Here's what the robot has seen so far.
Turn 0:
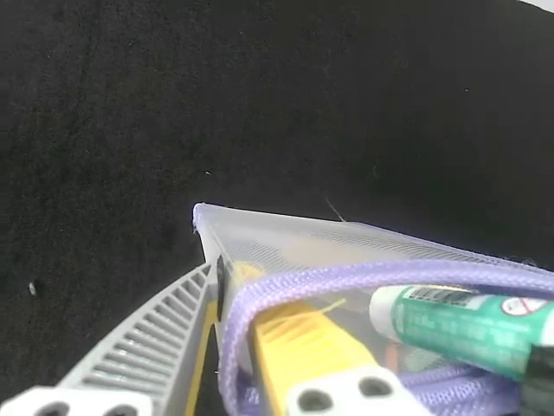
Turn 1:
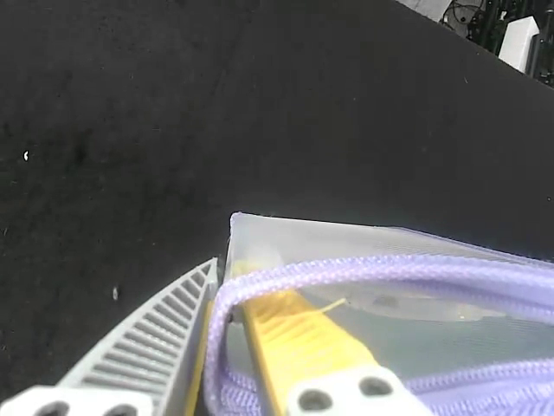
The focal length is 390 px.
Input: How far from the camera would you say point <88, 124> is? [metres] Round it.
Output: Approx. 0.30 m.
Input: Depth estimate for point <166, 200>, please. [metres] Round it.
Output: Approx. 0.30 m.
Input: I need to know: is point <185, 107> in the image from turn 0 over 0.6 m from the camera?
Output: Nope.
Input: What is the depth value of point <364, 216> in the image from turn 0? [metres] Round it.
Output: Approx. 0.32 m.
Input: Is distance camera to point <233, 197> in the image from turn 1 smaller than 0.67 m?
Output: Yep.
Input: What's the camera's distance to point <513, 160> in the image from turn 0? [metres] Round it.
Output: Approx. 0.35 m.
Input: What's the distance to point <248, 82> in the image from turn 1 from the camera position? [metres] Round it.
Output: Approx. 0.33 m.
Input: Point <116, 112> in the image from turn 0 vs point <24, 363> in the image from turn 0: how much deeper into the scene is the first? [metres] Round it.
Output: Approx. 0.05 m.
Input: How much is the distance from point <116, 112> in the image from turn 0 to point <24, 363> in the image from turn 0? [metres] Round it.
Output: Approx. 0.20 m.
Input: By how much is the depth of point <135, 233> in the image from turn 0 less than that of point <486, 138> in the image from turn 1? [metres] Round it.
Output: 0.05 m.
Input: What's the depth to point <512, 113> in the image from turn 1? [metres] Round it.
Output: Approx. 0.36 m.
